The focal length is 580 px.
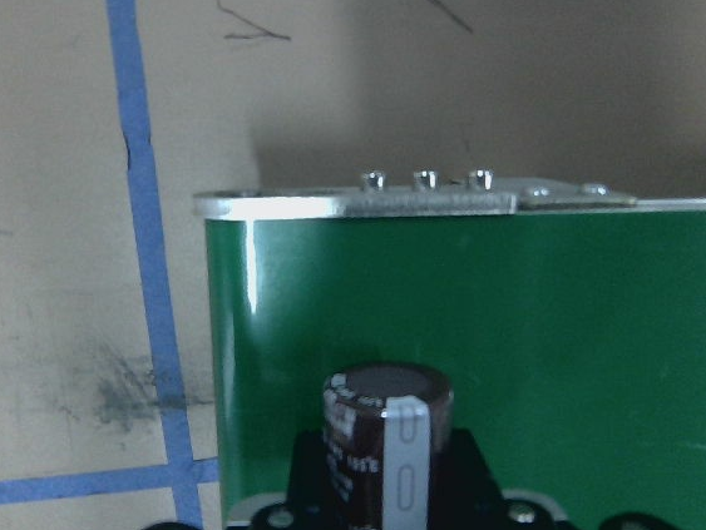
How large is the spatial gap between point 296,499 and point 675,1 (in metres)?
0.215

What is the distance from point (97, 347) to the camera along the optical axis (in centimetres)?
21.9

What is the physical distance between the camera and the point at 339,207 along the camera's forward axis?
0.145 m

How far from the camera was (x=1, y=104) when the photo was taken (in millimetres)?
200

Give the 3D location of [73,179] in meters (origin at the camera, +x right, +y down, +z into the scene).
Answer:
(-0.101, -0.031, 0.207)

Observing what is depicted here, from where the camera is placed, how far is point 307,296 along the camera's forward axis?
0.497 ft

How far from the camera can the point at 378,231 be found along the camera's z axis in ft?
0.490

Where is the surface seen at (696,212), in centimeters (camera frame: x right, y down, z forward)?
(9.2, -1.4, 15.7)

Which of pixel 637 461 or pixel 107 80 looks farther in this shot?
pixel 107 80

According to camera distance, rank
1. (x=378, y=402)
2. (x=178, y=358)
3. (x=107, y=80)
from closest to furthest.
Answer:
(x=378, y=402)
(x=107, y=80)
(x=178, y=358)

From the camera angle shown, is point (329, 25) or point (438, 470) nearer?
point (438, 470)

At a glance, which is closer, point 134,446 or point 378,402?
point 378,402

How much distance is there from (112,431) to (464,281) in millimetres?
156

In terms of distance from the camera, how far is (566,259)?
0.513 feet

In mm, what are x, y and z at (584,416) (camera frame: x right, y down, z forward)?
(66, 43, 167)

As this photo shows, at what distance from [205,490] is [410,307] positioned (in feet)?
0.444

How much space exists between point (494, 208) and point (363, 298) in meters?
0.041

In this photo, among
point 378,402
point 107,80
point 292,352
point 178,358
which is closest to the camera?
point 378,402

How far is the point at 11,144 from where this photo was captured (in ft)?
0.665

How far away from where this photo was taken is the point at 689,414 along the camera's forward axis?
6.69 inches

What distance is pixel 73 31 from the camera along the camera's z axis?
7.76 inches

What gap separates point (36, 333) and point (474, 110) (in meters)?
0.184

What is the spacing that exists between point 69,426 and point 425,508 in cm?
15.6
